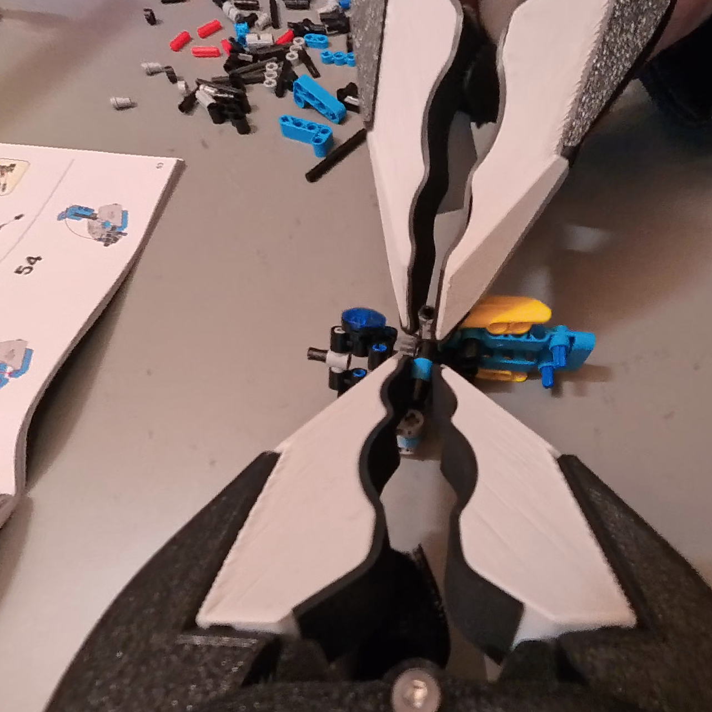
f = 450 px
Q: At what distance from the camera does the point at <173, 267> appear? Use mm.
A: about 234 mm
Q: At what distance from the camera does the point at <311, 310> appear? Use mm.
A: about 212 mm
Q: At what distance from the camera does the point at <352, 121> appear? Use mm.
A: about 277 mm
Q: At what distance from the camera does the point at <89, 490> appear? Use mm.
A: about 181 mm
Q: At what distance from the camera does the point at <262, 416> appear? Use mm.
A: about 188 mm
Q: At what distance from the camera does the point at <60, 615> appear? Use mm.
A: about 159 mm
